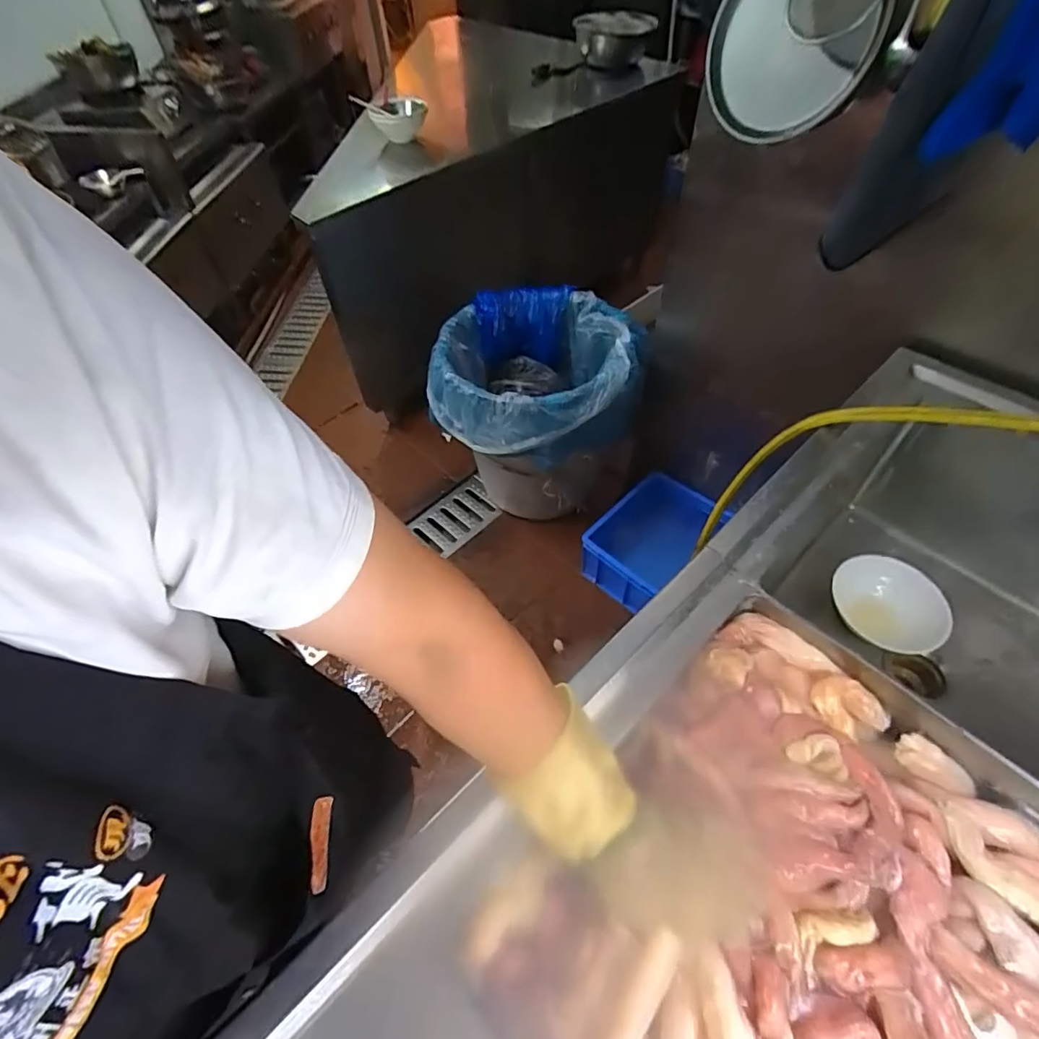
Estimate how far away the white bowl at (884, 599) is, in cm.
90.0
